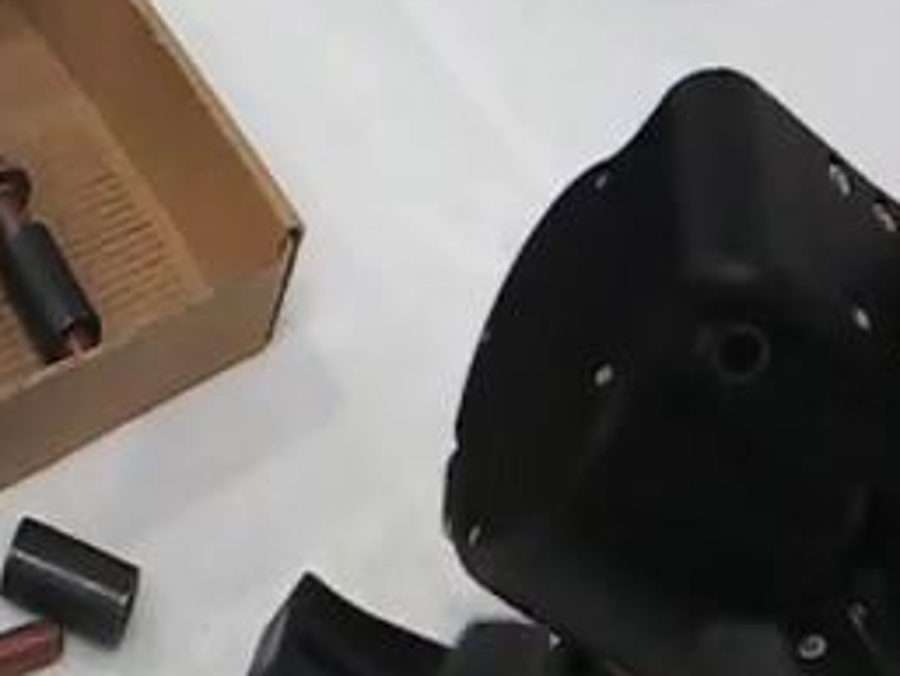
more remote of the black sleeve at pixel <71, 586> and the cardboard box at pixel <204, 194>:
cardboard box
